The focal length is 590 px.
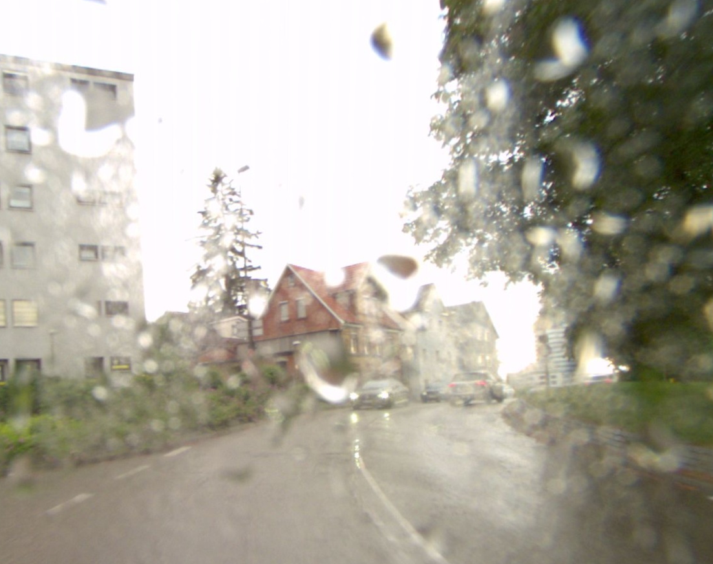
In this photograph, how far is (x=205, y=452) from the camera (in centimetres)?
1311

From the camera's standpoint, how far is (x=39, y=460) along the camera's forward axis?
10116 millimetres

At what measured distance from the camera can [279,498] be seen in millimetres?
8233

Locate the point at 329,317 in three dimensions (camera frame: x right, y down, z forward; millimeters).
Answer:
(-2164, 2502, 43449)

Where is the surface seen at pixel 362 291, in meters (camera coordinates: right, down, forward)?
(0.09, 0.73, 46.13)

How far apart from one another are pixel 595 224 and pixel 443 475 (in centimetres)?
999

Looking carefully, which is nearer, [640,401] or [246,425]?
[246,425]

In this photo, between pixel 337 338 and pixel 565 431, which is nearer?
pixel 565 431

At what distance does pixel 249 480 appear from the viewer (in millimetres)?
9523

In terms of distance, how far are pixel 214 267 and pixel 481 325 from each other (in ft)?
94.1

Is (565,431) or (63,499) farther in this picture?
(565,431)

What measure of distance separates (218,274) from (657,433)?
5223 cm

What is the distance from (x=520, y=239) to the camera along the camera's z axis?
696 inches

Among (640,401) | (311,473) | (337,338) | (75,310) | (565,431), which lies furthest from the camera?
(337,338)

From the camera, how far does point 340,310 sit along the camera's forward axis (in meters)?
44.0

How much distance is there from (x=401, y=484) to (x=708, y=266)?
37.3 ft

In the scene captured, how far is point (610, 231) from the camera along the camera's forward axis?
19133mm

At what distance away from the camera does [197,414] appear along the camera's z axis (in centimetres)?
1638

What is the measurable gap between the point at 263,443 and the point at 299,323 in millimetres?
29913

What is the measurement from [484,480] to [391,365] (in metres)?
38.7

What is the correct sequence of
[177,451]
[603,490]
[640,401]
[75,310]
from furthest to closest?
[75,310] > [640,401] > [177,451] > [603,490]

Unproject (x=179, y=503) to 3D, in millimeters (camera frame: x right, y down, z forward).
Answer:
(-2432, 3066, 7682)

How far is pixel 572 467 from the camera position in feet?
36.9
